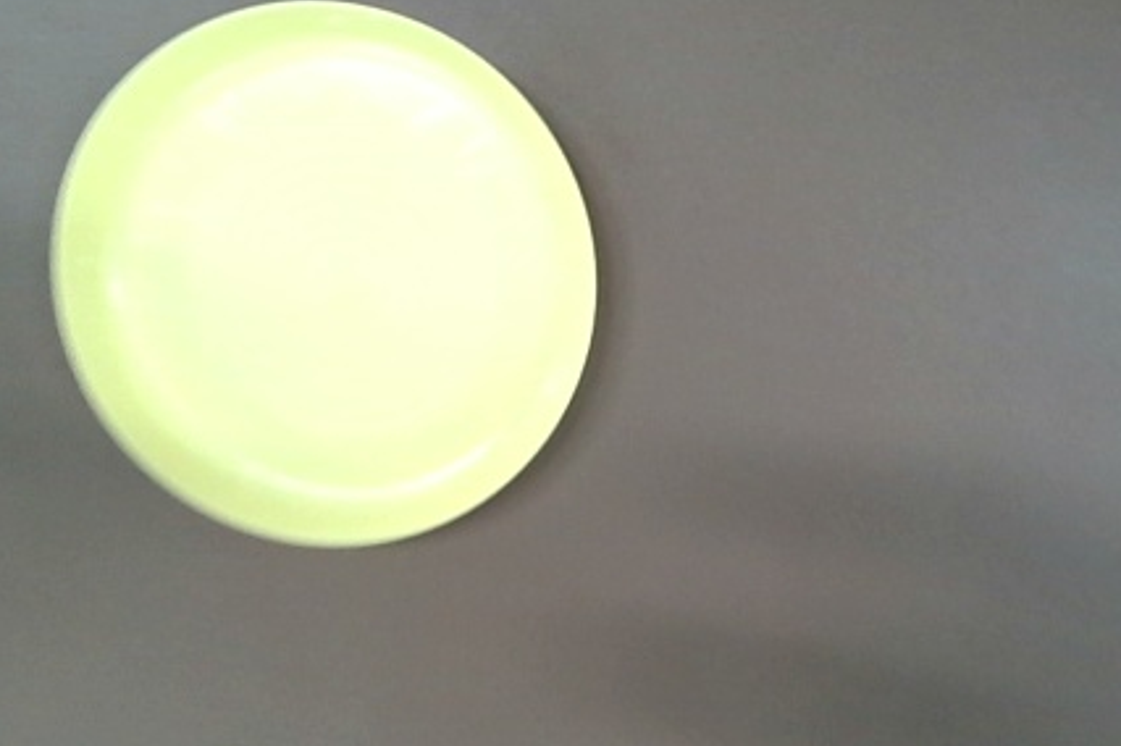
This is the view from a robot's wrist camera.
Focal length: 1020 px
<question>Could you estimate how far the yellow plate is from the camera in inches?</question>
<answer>About 14 inches.</answer>
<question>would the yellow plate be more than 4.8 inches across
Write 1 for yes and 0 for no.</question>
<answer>1</answer>
